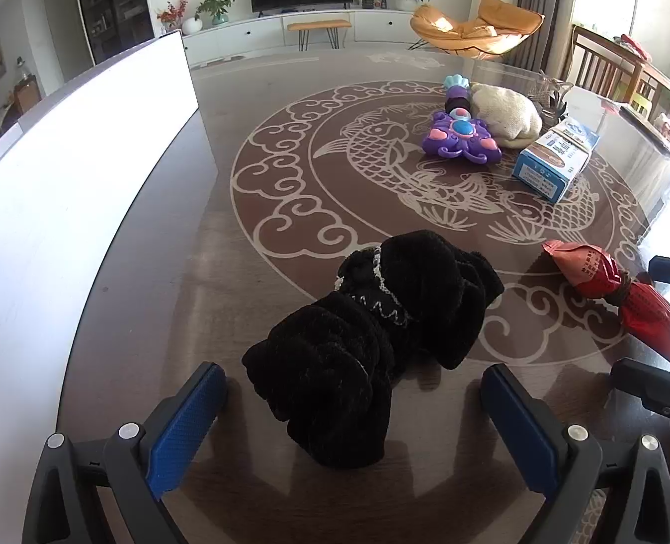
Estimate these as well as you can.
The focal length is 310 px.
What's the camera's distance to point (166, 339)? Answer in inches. 4.9
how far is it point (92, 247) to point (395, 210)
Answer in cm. 18.5
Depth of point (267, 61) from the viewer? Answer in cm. 38.7
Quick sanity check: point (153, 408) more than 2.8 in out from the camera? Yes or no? Yes
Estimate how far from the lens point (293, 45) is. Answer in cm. 204.7
